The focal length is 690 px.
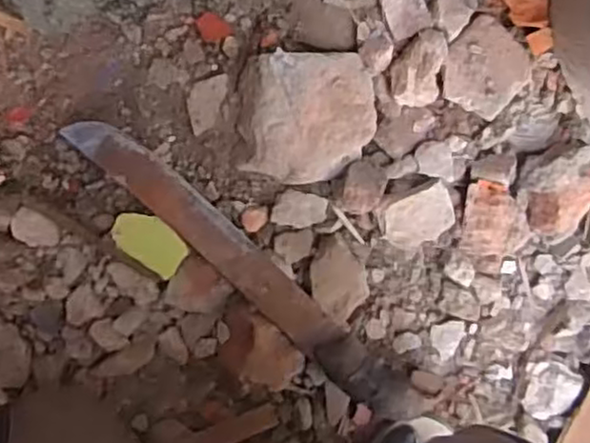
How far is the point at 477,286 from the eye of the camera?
0.635 meters

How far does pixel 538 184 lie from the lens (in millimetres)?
597

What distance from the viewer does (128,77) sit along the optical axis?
0.615 meters

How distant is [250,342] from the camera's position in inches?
23.85

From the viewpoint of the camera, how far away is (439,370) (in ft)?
2.126

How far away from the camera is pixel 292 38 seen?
2.010 ft

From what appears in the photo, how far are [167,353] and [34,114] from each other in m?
0.236

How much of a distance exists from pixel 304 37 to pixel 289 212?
15.7 cm

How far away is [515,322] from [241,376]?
0.839 feet

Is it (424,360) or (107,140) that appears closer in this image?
(107,140)

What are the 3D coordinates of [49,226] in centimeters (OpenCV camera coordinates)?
(-20.5, 0.2, 61.5)

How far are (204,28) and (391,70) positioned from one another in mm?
160

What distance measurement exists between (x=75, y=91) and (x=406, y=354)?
378 millimetres

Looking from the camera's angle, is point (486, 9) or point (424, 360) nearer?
point (486, 9)

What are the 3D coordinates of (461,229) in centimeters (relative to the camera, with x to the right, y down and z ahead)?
(15.0, 0.6, 61.2)

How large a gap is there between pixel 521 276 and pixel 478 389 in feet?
0.370

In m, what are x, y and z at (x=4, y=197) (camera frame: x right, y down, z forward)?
(-0.244, -0.022, 0.621)

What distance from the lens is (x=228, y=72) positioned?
1.892ft

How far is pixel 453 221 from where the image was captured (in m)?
0.602

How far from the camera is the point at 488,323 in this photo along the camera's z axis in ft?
2.111
